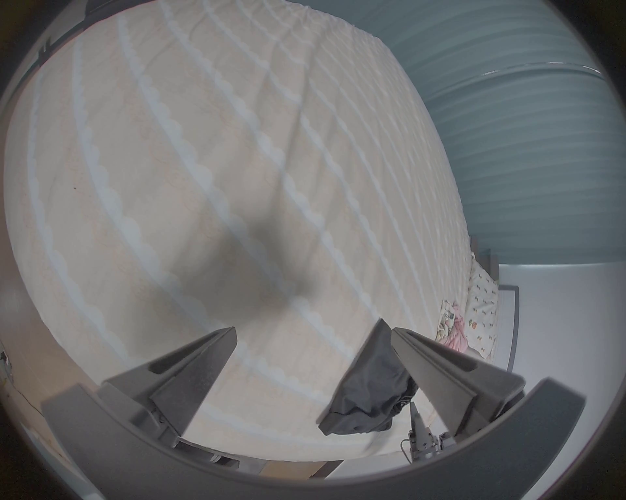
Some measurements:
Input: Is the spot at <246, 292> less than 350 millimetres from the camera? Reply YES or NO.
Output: YES.
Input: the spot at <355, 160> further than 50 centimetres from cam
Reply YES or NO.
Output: NO.
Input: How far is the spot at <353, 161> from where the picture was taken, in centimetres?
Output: 24 centimetres.
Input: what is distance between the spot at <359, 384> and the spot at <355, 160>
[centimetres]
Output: 35 centimetres.
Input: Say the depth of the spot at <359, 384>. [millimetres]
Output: 216 millimetres.
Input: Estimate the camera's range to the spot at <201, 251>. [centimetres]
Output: 13 centimetres.
